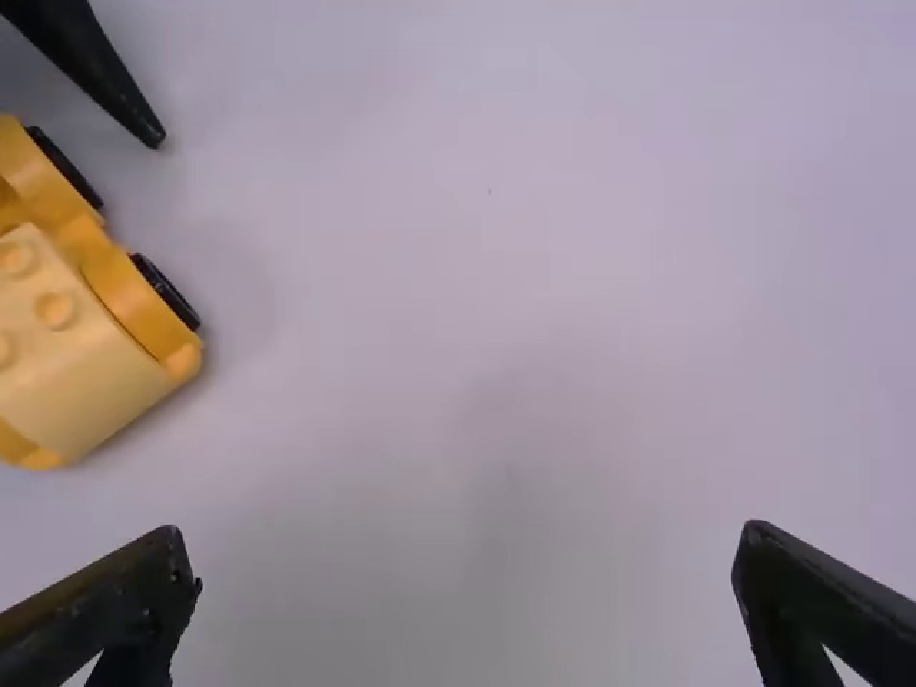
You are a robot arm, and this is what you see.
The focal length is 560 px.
Query: Looking at this frame, how far are the fingertips from the car at (72, 337)? Tell me briefly.
Result: 0.11m.
